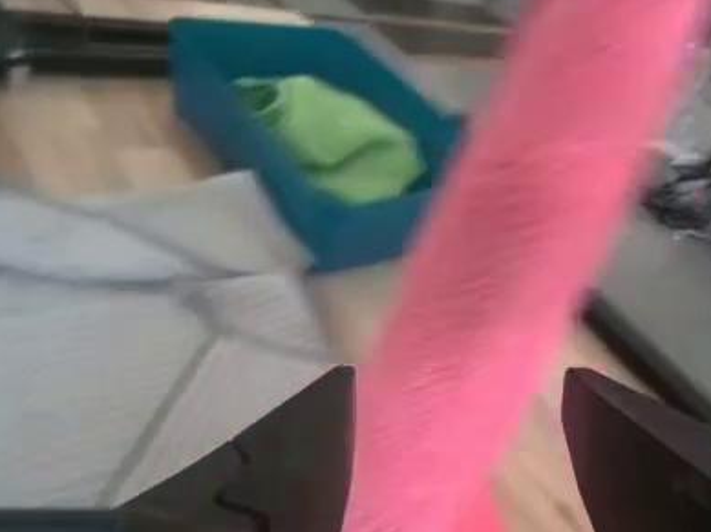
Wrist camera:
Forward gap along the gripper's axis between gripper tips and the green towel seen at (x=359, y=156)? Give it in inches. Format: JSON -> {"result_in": 15.4}
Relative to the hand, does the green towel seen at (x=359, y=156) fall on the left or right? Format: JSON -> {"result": "left"}
